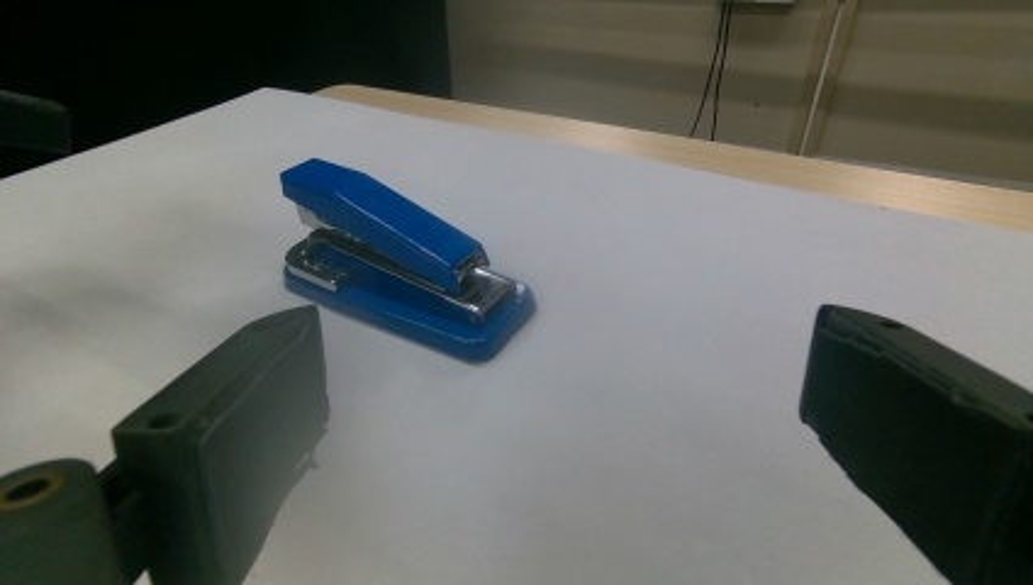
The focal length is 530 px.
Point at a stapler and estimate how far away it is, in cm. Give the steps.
Position in the image: (386, 264)
Opposite edges: (372, 323), (420, 211)
Apparent size = sqrt((420 - 372)^2 + (323 - 211)^2) = 122 px
Actual size ≈ 5.7 cm
Distance = focal length * actual size / apparent size = 530 * 5.7 / 122 = 24.8 cm
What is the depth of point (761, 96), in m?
1.309
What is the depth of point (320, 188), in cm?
24.6
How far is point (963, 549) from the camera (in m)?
0.065
